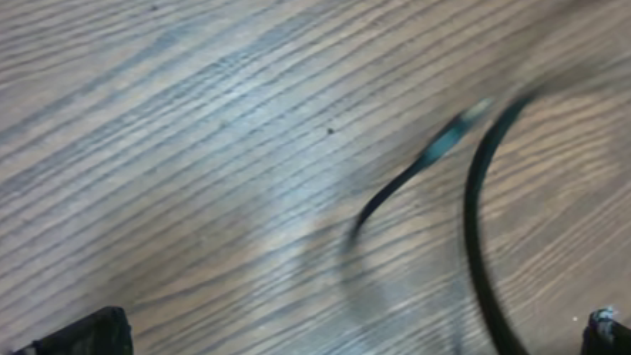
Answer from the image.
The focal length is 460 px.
Q1. Please report the distance between the lens and pixel column 334, row 43. In centimetres, please.
A1. Around 26.5 centimeters.

Q2. Pixel column 328, row 146 — depth? In centimetres, please.
A2. Estimated at 26.2 centimeters.

Q3. what depth is pixel column 103, row 176 at
In centimetres, please.
A3. About 24.0 centimeters.

Q4. Distance of pixel column 328, row 146 relative to pixel column 613, row 196? In centimetres, please.
A4. approx 20.2 centimeters

Q5. Distance of pixel column 613, row 196 from the lens? In centimetres, please.
A5. Depth: 29.7 centimeters.

